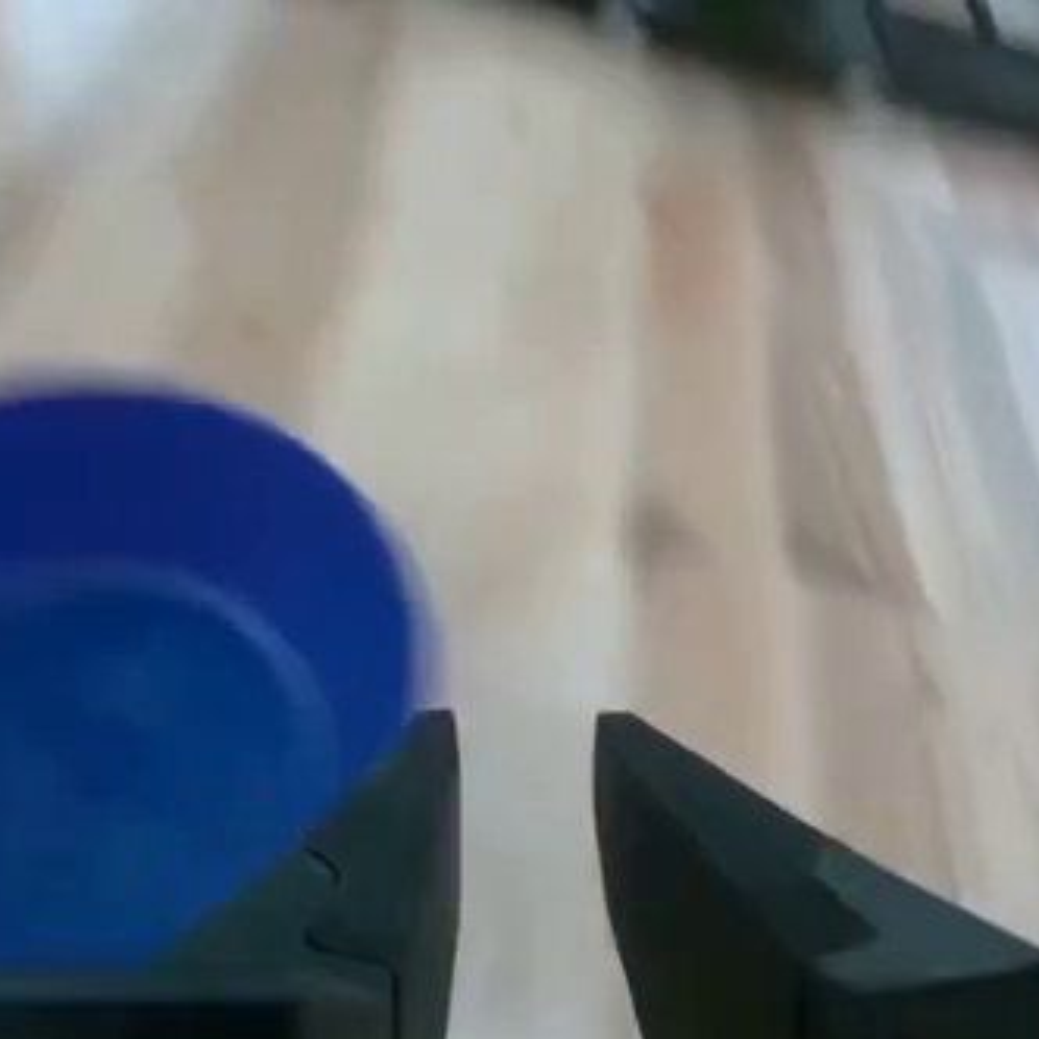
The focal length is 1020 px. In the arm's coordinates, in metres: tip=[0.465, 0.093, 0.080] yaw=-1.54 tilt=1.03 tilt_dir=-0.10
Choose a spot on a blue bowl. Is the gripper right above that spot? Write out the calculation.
Blue bowl: pixel (45, 674)
Where the gripper would land: (376, 981)
Gap right in the image ≈ -0.068 m
Gap up in the image ≈ 0.054 m
Image right, in the arm's axes = (cos(yaw), sin(yaw)) = (cos(-1.54), sin(-1.54)) = (0.031, -1.000)
Image up, in the arm's axes = (-sin(yaw), cos(yaw)) = (1.000, 0.031)
Move = gap right × image right + gap up × image up = -0.068 × (0.031, -1.000) + 0.054 × (1.000, 0.031) = (0.052, 0.070) m
New position = tip + move = (0.465, 0.093) + (0.052, 0.070) = (0.517, 0.163) m
Length of the move = √(0.052² + 0.070²) = 0.087 m
Lined up (within 0.02 m)? 0.087 ≥ 0.02, so no
